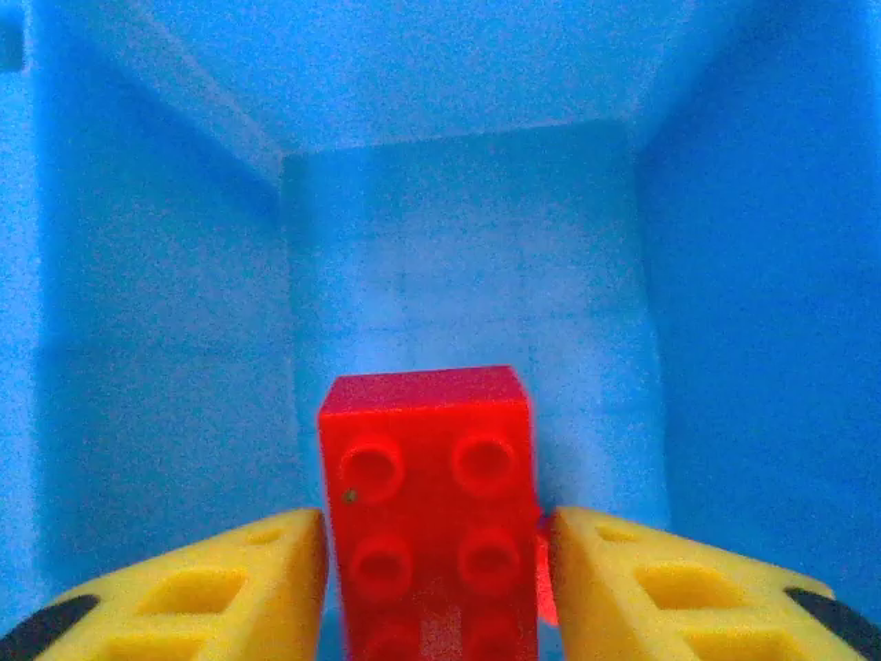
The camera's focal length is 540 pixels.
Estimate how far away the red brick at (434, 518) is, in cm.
8.7
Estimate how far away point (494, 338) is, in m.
0.19
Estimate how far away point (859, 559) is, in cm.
8.9
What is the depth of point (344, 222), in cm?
19.3
